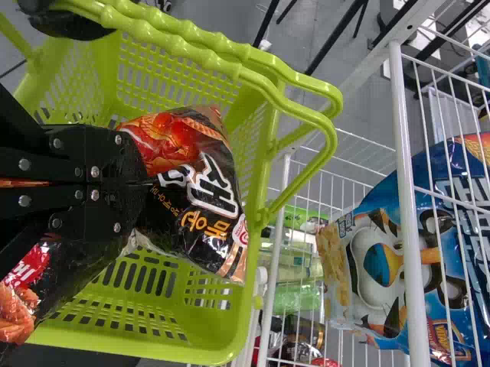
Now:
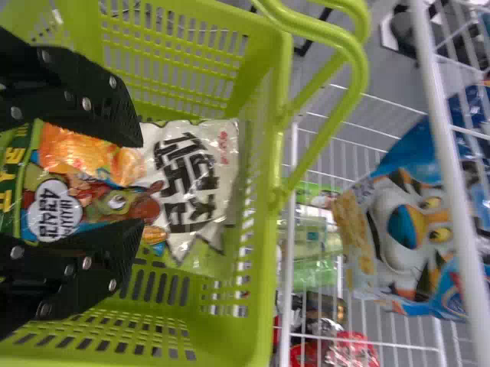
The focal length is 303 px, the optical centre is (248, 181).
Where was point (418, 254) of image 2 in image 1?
[390, 291]
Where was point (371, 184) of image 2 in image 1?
[353, 220]
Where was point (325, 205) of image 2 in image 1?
[313, 231]
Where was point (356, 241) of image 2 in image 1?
[335, 273]
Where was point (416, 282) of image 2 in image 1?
[386, 318]
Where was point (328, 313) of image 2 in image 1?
[309, 338]
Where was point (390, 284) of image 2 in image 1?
[363, 318]
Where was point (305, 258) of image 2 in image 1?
[290, 282]
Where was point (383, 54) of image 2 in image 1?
[383, 85]
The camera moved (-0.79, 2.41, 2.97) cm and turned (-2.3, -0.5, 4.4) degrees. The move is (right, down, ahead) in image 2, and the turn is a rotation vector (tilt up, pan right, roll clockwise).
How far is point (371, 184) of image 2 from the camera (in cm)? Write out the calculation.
In image 1: (353, 220)
Lens distortion: small
Corrected for the turn = (353, 220) rotated by (2.3, 0.5, -4.4) degrees = (358, 200)
Shift in y = 200 - 184 = 16 px
Pixels from centre = 200 - 181 = 19 px
Depth = (focal length * move down - pixels from centre * move ahead) / shift = (303 * 2.41 - 19 * 2.97) / 16 = (730.23 - 56.43) / 16 = 673.8 / 16 = 42.1 cm
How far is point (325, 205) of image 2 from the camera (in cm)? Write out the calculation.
In image 1: (313, 231)
Lens distortion: small
Corrected for the turn = (313, 231) rotated by (2.3, 0.5, -4.4) degrees = (319, 213)
Shift in y = 213 - 205 = 8 px, too small to triangulate
Depth ≈ 73.3 cm
